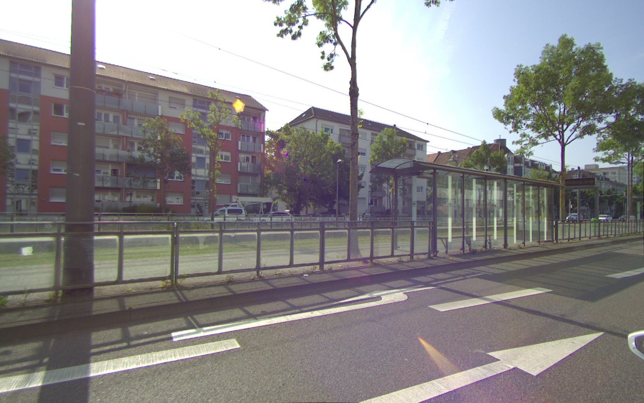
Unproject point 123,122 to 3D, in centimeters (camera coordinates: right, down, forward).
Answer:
(-2118, -821, 3475)

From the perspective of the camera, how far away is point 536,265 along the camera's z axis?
840 centimetres

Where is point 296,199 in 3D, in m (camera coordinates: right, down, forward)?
(-3.88, -0.57, 45.28)

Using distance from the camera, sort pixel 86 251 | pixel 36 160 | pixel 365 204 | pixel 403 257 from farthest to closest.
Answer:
pixel 365 204, pixel 36 160, pixel 403 257, pixel 86 251

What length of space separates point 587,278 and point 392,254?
4131 millimetres

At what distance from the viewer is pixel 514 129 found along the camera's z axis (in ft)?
56.1

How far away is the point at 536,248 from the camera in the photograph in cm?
1132

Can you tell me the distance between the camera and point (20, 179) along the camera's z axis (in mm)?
30286

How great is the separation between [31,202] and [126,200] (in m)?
7.59

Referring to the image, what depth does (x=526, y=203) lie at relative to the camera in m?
14.7

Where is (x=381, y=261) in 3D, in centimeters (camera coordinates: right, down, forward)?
(133, 129, 771)

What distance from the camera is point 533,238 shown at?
13.2 meters

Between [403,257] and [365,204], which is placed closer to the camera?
[403,257]

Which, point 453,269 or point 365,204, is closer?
point 453,269

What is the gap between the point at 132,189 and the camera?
3639 cm

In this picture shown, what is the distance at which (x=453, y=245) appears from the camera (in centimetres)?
1024

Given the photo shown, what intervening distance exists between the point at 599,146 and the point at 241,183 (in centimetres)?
3584

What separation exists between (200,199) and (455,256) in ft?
118

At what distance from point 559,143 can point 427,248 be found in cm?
1219

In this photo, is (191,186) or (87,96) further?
(191,186)

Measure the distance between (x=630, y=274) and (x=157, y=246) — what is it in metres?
13.8

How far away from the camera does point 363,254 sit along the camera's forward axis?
7.52 m

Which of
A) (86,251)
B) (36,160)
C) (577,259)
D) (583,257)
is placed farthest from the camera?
(36,160)
